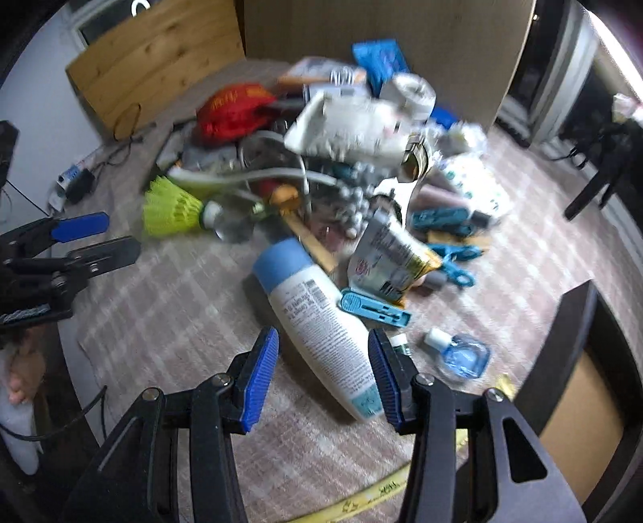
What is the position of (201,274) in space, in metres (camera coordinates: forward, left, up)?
(0.205, 0.108, -0.004)

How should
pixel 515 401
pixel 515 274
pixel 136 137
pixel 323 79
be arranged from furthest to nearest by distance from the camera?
1. pixel 136 137
2. pixel 323 79
3. pixel 515 274
4. pixel 515 401

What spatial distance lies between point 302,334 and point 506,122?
15.42 inches

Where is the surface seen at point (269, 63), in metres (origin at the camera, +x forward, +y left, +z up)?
(0.375, 0.108, 0.425)

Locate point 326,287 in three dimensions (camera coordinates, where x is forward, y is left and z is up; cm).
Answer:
(16.5, -0.3, -1.2)

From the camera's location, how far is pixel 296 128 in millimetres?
175

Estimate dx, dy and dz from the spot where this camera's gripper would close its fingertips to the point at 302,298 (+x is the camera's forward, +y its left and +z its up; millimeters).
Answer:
(30, 13, 18)

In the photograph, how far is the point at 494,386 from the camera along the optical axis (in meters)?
0.143

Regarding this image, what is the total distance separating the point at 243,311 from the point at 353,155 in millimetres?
145

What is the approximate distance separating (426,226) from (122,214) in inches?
14.41

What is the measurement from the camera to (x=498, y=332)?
0.158 m

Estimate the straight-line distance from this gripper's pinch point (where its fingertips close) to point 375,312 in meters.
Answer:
0.048

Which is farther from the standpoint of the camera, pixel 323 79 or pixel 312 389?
pixel 323 79

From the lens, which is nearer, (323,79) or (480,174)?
(480,174)

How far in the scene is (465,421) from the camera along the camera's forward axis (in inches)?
2.40

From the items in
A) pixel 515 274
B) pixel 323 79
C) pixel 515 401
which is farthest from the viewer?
pixel 323 79

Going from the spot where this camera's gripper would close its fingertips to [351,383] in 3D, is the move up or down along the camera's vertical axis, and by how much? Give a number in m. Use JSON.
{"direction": "down", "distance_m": 0.033}

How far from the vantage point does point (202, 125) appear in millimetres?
227

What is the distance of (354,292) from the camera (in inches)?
6.60

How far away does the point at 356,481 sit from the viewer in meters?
0.131

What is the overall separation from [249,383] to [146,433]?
0.040m

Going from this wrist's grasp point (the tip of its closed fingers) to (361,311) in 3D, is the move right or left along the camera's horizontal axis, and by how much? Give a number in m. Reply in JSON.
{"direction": "right", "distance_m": 0.025}

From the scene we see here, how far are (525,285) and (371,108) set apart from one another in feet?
0.669

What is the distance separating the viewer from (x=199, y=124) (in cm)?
23.3

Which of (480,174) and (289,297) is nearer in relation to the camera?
(289,297)

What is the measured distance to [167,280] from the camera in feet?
0.680

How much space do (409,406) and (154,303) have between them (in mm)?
231
